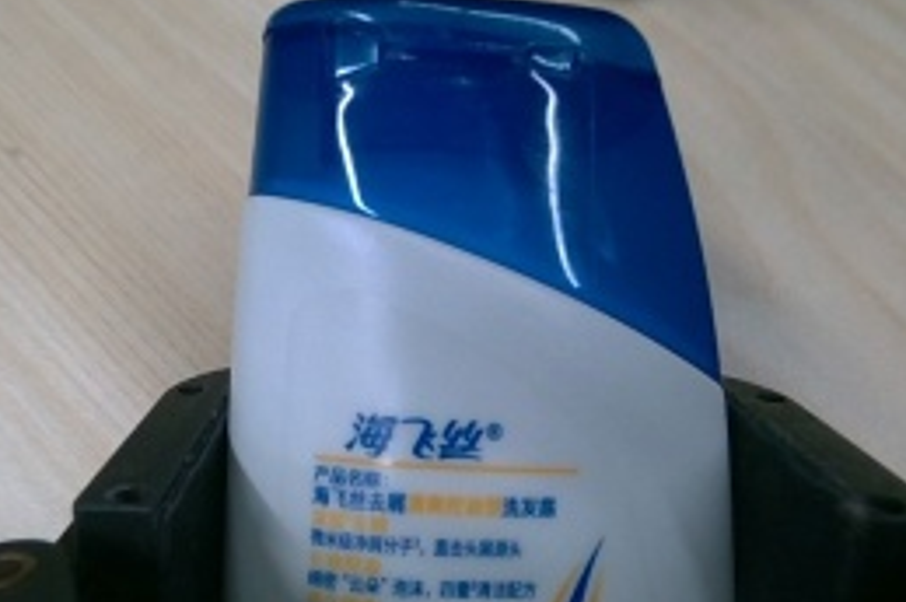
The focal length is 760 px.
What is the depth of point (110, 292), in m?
0.14
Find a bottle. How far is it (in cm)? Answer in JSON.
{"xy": [480, 540], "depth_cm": 7.2}
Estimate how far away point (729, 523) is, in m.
0.08
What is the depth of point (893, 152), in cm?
14.6
